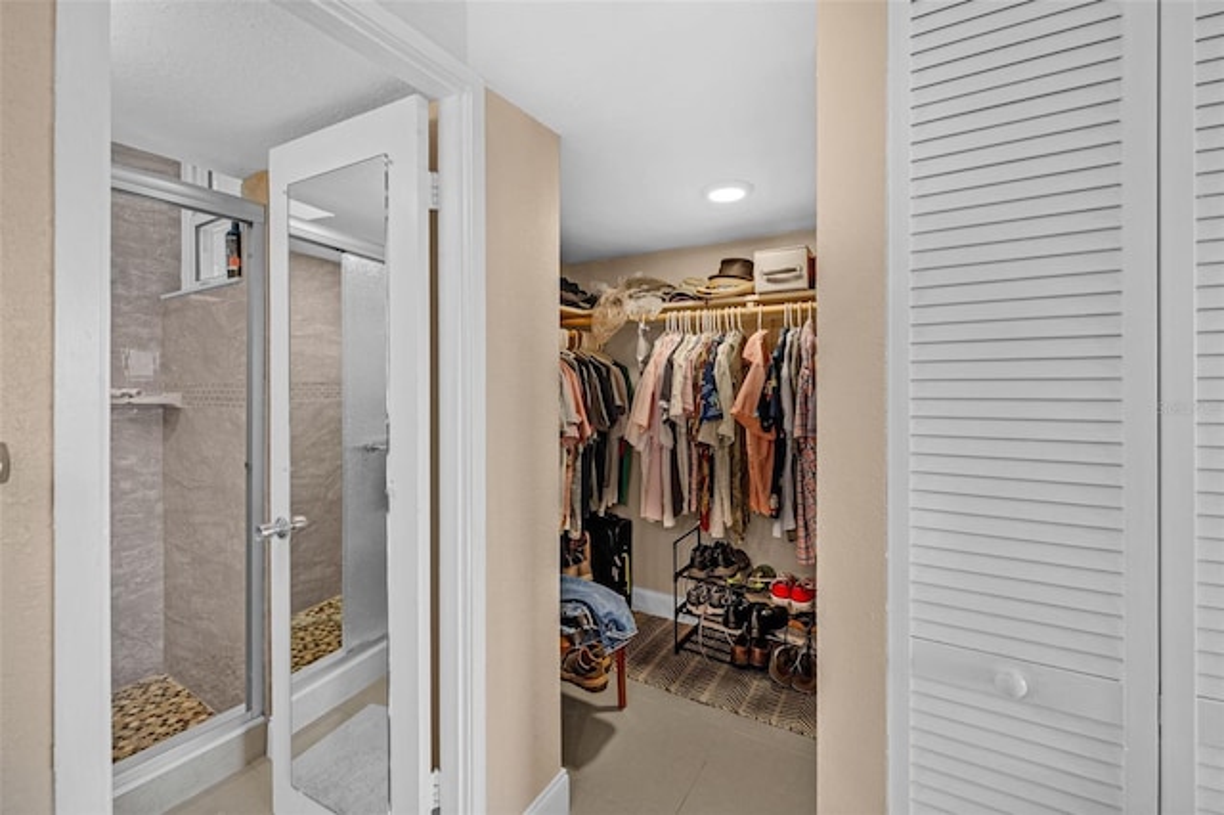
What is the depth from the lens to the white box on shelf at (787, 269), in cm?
271.9
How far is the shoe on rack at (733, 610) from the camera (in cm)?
289.6
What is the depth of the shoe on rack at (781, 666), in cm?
267.2
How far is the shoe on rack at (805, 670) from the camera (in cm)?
260.0
